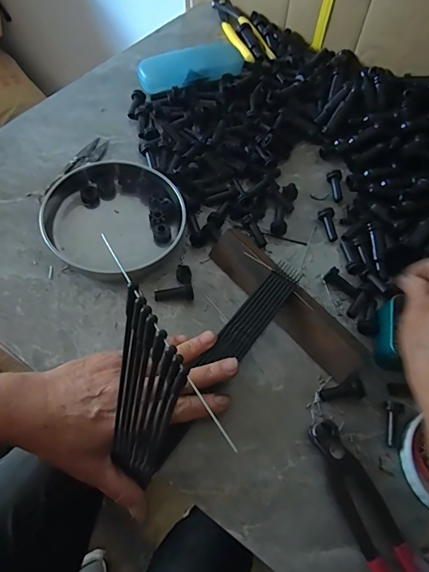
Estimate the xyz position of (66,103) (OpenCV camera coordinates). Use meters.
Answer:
(-0.195, -0.240, 0.494)

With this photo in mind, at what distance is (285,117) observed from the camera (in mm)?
496

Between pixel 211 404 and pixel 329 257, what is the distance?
8.44 inches

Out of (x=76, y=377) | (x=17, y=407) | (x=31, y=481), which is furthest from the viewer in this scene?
(x=31, y=481)

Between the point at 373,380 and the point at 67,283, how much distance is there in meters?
0.310

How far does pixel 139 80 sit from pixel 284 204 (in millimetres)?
265

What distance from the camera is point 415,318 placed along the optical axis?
0.919ft

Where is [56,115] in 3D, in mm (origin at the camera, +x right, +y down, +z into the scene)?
(-203, -219, 483)

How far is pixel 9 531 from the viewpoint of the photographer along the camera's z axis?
0.443 metres

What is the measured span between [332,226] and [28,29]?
3.844 feet

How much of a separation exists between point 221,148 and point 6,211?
0.255 m

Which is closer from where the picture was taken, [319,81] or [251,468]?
[251,468]

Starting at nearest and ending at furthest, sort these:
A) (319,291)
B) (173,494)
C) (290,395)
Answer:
(290,395)
(319,291)
(173,494)

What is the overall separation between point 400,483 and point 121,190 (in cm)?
40.3

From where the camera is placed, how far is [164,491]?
0.966 metres

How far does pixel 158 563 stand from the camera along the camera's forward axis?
1.634 feet

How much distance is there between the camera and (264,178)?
0.445m

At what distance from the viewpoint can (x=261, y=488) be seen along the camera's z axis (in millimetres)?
305

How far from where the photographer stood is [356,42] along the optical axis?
569 millimetres

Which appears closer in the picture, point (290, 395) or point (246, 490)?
point (246, 490)

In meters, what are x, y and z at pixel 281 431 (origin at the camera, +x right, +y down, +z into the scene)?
(0.058, 0.126, 0.326)

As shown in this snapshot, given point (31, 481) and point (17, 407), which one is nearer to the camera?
point (17, 407)

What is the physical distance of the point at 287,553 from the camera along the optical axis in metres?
0.288
